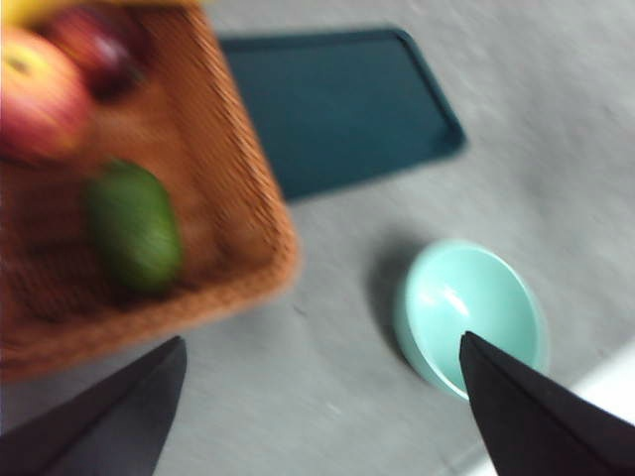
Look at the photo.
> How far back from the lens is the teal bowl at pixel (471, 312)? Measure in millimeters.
Approx. 404 millimeters.
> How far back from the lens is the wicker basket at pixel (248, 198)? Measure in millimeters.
Approx. 316 millimeters.
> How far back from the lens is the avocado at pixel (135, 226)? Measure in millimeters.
Approx. 264 millimeters.
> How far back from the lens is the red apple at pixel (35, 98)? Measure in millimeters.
Approx. 256 millimeters.
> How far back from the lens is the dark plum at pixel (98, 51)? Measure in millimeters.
Approx. 297 millimeters.
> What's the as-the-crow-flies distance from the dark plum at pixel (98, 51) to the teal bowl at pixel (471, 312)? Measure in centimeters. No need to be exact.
Approx. 35 centimeters.
